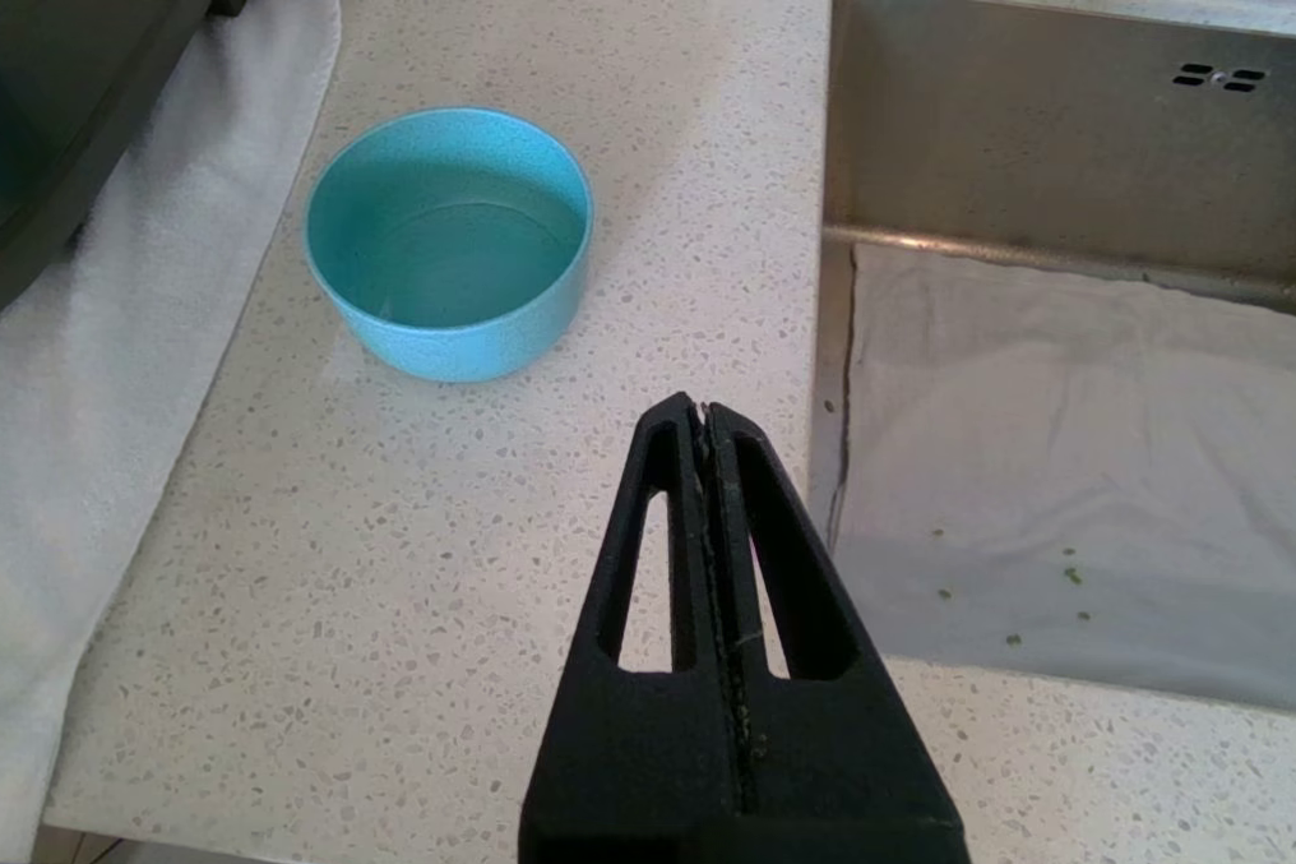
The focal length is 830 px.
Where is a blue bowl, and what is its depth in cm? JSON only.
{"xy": [448, 243], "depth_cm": 35.3}
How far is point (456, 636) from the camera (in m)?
0.30
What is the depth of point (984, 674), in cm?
30.9
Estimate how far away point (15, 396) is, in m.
0.33
